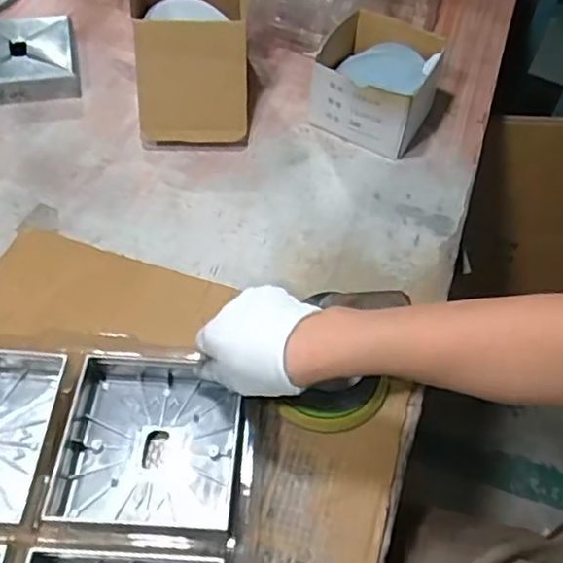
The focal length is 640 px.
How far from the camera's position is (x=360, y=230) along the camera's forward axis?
0.723 meters

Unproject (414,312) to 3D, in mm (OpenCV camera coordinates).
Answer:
(94, 22, 452)

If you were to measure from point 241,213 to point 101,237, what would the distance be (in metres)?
0.153

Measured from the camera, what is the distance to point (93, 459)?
1.756 ft

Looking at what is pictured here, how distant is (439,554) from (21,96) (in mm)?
720

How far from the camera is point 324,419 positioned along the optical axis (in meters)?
0.569

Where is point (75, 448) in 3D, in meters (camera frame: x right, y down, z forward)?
(-0.165, 0.134, 0.534)

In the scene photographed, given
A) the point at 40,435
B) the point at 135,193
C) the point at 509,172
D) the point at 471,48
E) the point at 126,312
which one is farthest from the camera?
the point at 509,172

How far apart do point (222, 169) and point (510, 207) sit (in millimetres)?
674

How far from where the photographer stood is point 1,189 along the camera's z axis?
2.425 ft

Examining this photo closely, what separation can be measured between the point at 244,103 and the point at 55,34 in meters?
0.327

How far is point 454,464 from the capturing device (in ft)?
4.337

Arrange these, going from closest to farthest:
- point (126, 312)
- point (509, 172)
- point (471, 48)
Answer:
point (126, 312) < point (471, 48) < point (509, 172)

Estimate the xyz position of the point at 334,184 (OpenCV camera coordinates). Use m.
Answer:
(0.064, -0.117, 0.763)

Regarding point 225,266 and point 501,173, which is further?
point 501,173

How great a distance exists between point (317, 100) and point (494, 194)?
53.7 cm

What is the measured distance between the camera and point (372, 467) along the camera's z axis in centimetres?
56.0

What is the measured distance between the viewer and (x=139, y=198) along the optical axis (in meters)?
0.739

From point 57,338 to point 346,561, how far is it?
303mm

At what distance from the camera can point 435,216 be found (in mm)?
748

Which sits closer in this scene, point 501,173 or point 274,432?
point 274,432

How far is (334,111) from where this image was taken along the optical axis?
784 mm

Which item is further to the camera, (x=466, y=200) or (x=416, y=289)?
(x=466, y=200)
